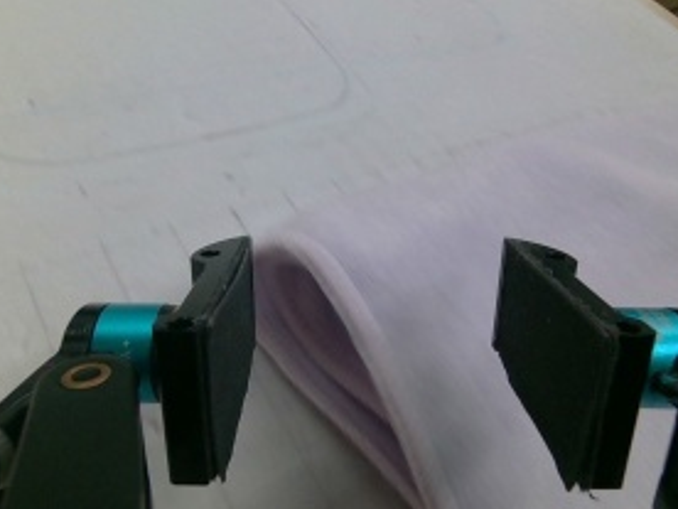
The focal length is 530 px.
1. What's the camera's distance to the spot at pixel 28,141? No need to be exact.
around 6in
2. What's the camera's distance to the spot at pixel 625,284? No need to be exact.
around 8in
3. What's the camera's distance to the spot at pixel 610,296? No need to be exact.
around 8in
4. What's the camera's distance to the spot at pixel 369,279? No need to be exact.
around 6in
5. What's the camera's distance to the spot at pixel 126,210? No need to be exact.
around 6in
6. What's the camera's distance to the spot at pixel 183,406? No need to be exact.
around 3in
